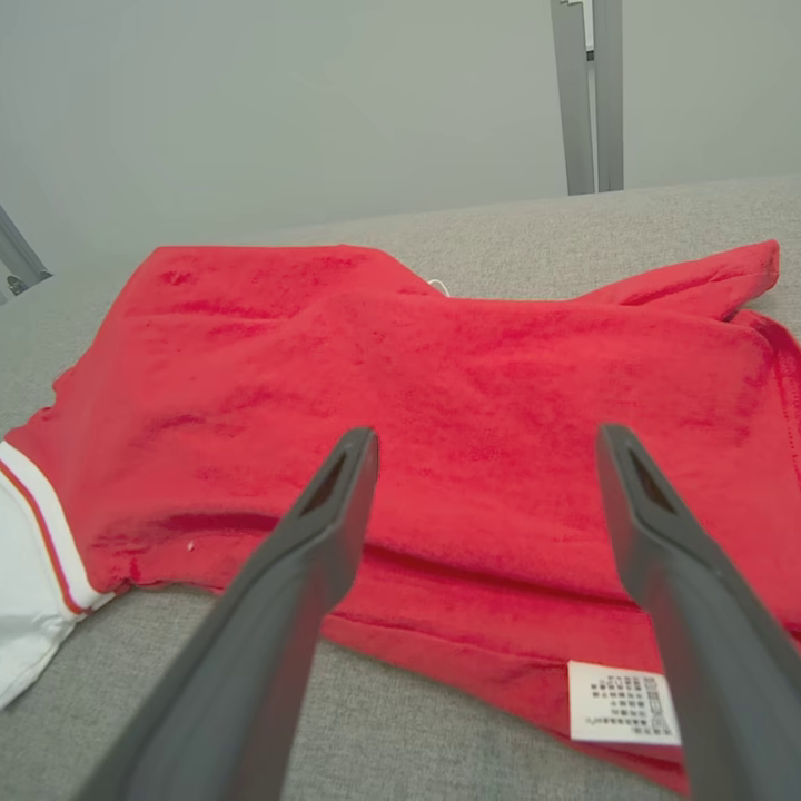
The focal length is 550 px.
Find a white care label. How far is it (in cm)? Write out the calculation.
Position in the image: (623, 708)
Endpoints: (622, 742), (626, 669)
Size in pixels = √((626 - 622)² + (742 - 669)²) = 73 px
Real size ≈ 1.9 cm
Depth = focal length · real size / size in pixels = 550 · 1.9 / 73 = 14.3 cm
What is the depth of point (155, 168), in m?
0.842
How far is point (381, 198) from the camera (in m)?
0.807
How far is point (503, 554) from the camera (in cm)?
18.1
